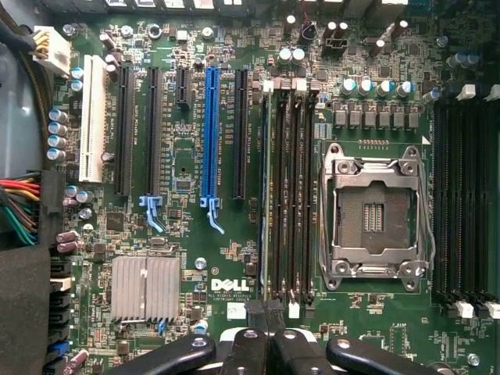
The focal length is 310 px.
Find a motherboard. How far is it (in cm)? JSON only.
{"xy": [295, 155], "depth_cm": 21.9}
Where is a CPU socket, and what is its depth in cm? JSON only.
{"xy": [370, 205], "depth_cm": 21.8}
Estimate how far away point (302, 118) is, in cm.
22.0
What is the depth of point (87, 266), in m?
0.217
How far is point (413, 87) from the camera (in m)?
0.223
